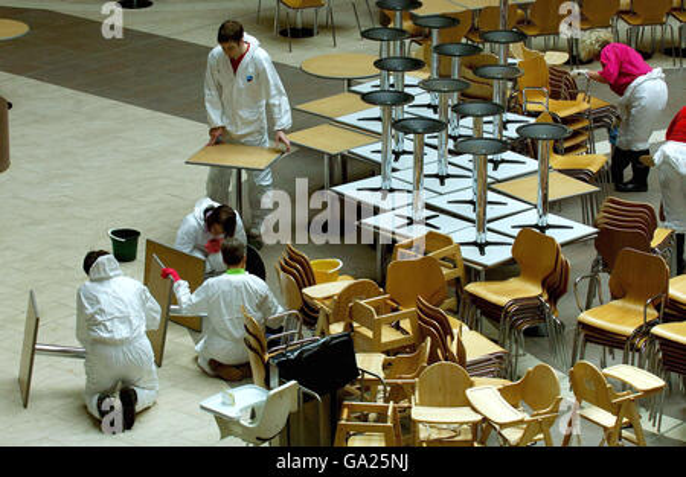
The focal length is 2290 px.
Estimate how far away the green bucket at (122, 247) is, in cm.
1870.7
